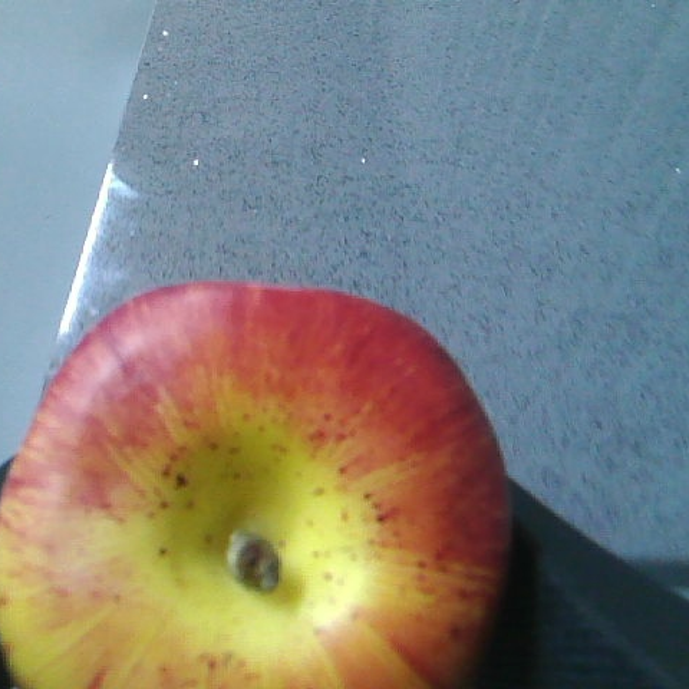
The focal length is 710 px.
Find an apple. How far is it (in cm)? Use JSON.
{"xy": [253, 495], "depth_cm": 8.3}
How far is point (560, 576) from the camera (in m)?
0.079
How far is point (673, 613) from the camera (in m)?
0.071
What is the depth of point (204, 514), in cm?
8.2
